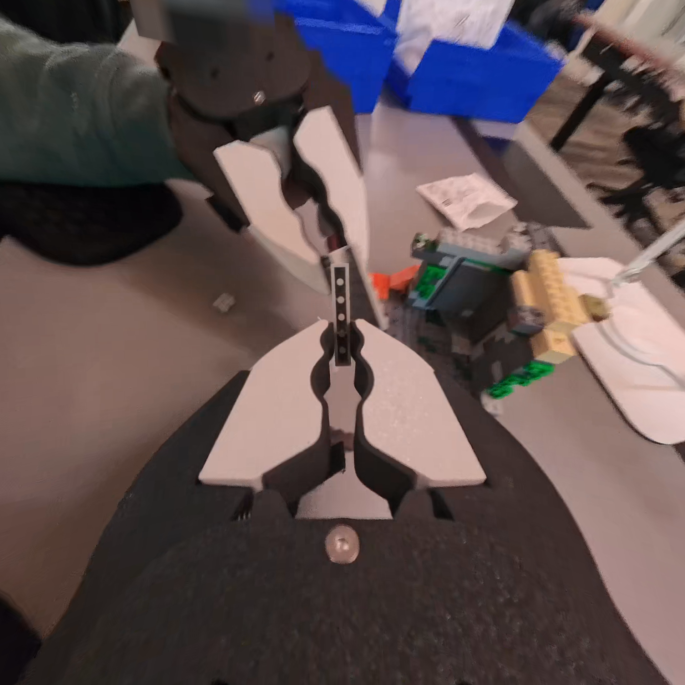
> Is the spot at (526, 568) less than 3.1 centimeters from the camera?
no
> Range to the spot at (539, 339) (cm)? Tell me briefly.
The camera is 18.3 centimeters from the spot at (539, 339).
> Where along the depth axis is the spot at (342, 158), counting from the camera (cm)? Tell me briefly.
Its depth is about 15.9 centimeters.
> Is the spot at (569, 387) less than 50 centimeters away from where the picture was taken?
yes
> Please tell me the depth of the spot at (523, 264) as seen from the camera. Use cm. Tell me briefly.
Looks like 21.9 centimeters.
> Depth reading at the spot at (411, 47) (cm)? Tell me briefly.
About 55.4 centimeters from the camera.
